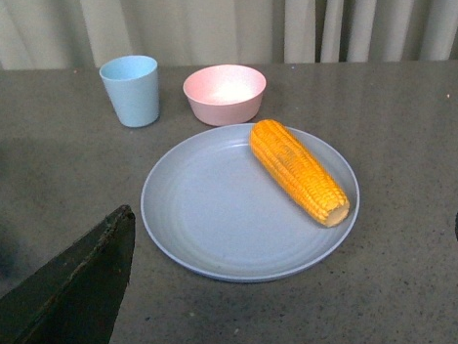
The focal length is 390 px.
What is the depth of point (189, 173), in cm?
46.2
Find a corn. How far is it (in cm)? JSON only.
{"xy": [299, 171], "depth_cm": 40.5}
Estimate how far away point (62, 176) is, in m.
0.474
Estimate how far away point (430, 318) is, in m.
0.318
